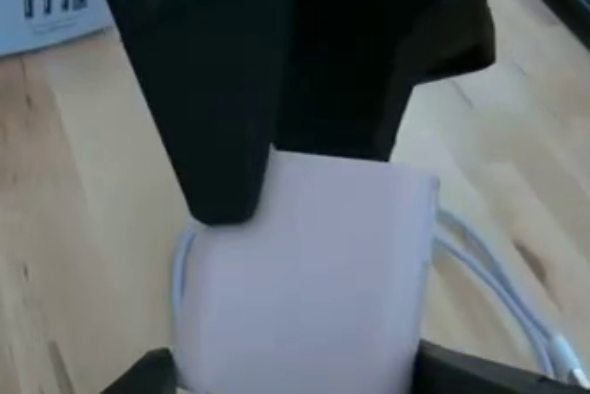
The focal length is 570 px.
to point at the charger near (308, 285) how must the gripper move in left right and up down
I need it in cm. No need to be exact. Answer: 1 to the right / 2 up
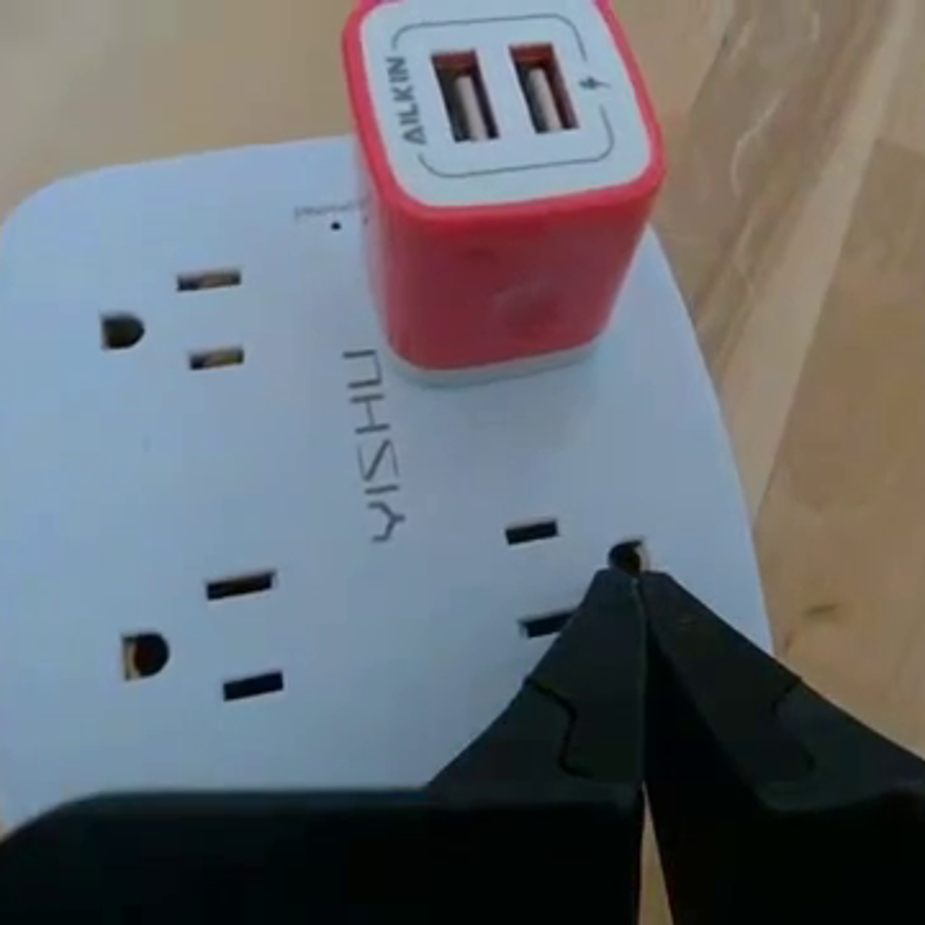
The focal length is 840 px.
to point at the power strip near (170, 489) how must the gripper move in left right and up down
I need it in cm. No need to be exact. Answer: 6 to the left / 2 up
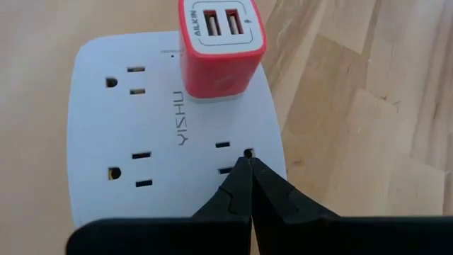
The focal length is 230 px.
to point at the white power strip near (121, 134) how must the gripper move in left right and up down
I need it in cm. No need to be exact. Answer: 6 to the left / 2 up
